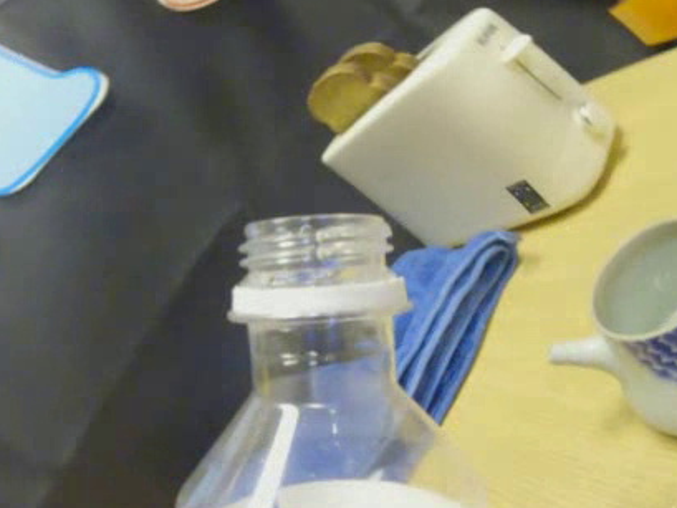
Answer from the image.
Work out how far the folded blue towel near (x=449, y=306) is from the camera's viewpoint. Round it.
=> 0.39 m
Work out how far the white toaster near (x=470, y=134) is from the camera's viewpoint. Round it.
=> 0.37 m
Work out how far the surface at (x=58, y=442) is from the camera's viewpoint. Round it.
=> 0.39 m
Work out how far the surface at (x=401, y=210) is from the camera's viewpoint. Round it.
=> 0.47 m
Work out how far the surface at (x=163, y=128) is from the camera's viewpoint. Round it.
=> 0.47 m
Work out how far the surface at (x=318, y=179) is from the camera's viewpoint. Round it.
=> 0.51 m
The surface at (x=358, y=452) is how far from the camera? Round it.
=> 0.08 m
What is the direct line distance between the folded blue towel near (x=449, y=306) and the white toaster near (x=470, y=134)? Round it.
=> 0.15 m
